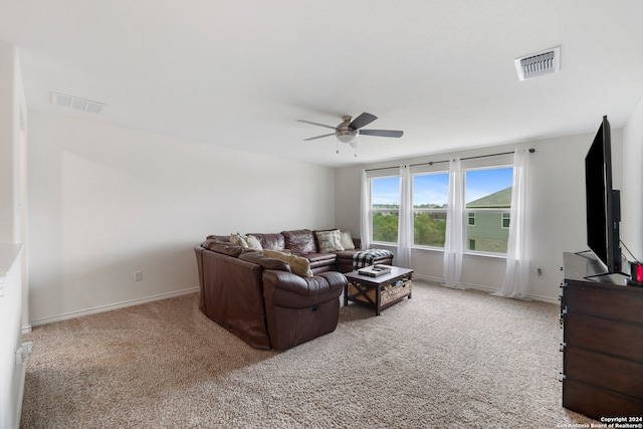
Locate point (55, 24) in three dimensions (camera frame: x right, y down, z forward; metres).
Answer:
(-1.55, -1.11, 1.59)

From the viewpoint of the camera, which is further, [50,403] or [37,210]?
[37,210]

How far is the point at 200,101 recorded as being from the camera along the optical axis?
2.67m

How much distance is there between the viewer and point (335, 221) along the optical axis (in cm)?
661

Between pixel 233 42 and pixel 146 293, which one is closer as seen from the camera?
pixel 233 42

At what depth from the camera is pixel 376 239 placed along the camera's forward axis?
596cm

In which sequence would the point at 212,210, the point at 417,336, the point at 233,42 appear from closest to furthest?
1. the point at 233,42
2. the point at 417,336
3. the point at 212,210

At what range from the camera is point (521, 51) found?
1.80 m

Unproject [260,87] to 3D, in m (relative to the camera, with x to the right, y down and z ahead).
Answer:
(-0.53, -1.09, 2.36)

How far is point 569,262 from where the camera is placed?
2.34 m

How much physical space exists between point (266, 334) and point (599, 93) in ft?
12.0

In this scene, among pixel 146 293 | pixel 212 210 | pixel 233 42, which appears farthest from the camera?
pixel 212 210

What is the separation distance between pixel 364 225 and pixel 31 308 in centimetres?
506

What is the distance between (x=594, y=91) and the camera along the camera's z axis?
2.38m

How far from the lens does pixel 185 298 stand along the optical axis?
384 cm

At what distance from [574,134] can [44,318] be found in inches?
268

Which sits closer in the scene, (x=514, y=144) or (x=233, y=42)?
(x=233, y=42)

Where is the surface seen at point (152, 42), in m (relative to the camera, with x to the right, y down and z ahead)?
(-1.08, -1.10, 1.74)

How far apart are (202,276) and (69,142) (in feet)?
7.04

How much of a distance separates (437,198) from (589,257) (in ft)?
8.22

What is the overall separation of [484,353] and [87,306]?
14.2 feet

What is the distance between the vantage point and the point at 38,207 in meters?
2.94

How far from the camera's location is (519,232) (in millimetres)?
4012
